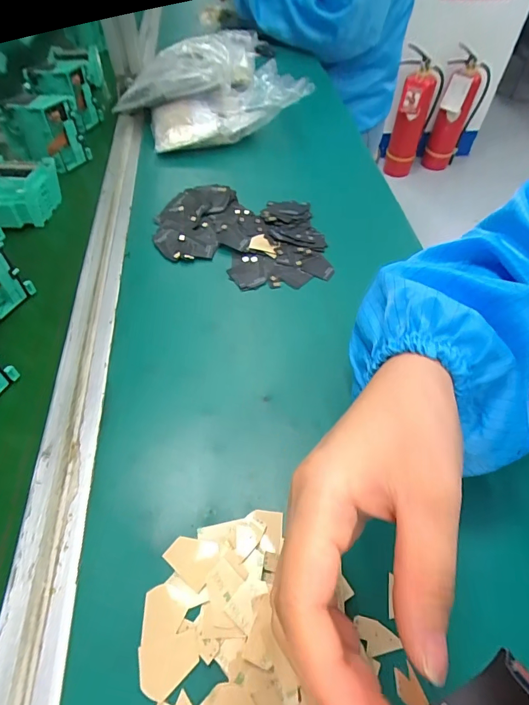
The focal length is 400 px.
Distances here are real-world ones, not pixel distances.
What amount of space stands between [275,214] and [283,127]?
0.178 m

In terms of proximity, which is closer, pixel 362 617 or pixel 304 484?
pixel 304 484

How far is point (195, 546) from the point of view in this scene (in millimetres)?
231

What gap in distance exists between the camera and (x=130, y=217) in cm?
42.5

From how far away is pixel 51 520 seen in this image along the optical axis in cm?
23.9

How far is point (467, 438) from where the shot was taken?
199 millimetres

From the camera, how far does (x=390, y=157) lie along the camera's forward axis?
1874 millimetres

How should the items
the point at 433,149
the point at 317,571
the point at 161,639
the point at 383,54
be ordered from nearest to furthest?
the point at 317,571 < the point at 161,639 < the point at 383,54 < the point at 433,149

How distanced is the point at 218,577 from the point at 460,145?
2.382m

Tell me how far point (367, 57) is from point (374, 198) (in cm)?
41.1

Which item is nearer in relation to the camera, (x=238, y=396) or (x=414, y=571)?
(x=414, y=571)

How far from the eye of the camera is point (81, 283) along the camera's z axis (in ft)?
1.204

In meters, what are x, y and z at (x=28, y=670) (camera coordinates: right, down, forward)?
(-0.117, 0.157, 0.196)

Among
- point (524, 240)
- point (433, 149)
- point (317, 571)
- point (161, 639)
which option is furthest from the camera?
point (433, 149)

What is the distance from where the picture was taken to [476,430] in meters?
0.198

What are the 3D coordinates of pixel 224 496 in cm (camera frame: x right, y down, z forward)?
(-2.5, 9.1, 25.1)

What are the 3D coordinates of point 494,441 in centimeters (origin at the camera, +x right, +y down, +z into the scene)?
(11.3, 4.4, 19.5)

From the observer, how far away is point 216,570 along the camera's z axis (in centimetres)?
22.2

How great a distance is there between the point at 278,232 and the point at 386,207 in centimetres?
30.8

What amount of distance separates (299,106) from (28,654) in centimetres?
59.0

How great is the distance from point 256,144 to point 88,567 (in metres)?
0.505

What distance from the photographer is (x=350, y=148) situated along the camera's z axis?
0.561 metres

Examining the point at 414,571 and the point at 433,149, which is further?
the point at 433,149
